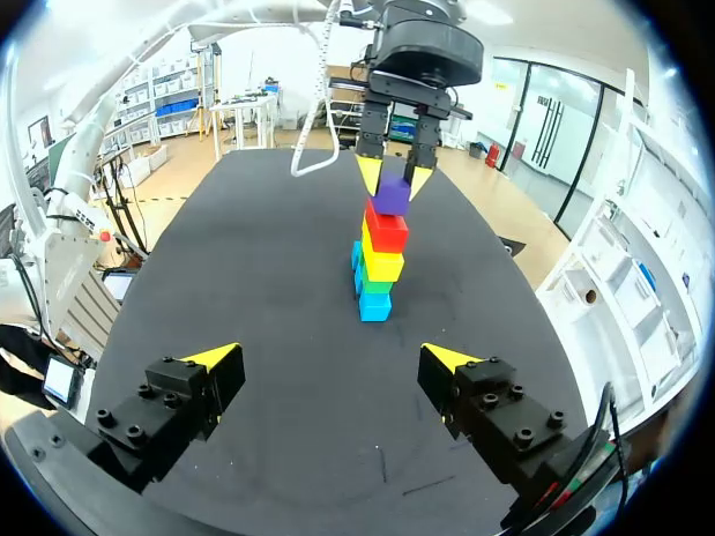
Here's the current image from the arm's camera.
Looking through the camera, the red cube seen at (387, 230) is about 23 centimeters away.
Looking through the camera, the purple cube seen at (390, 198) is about 22 centimeters away.
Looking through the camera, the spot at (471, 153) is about 401 centimeters away.
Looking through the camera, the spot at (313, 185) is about 51 centimeters away.
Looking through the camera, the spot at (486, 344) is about 28 centimeters away.
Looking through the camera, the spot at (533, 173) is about 333 centimeters away.
